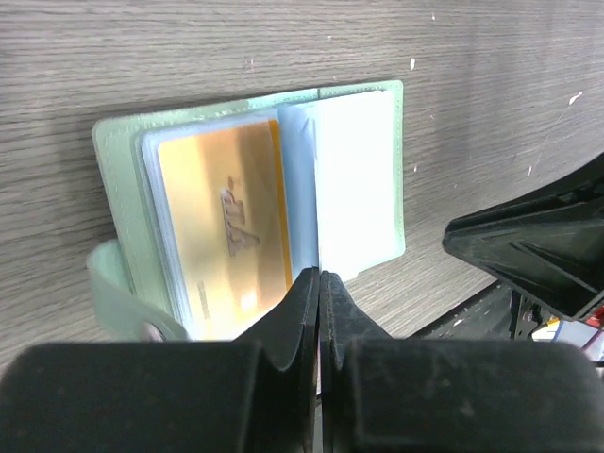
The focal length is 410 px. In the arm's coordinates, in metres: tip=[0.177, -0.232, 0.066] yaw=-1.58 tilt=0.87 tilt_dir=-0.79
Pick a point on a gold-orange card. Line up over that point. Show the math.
Gold-orange card: pixel (221, 226)
Where the gripper would land: (258, 248)
Offset right in the picture ≈ -0.016 m
Offset up in the picture ≈ 0.013 m
Picture right, in the arm's axes = (cos(yaw), sin(yaw)) = (cos(-1.58), sin(-1.58)) = (-0.009, -1.000)
Picture up, in the arm's axes = (-sin(yaw), cos(yaw)) = (1.000, -0.009)
Move = offset right · picture right + offset up · picture up = -0.016 · (-0.009, -1.000) + 0.013 · (1.000, -0.009) = (0.013, 0.016) m
Target = tip + move = (0.177, -0.232) + (0.013, 0.016) = (0.190, -0.216) m
Length of the move = √(0.013² + 0.016²) = 0.021 m
Lined up already (within 0.02 m)? 0.021 ≥ 0.02, so no
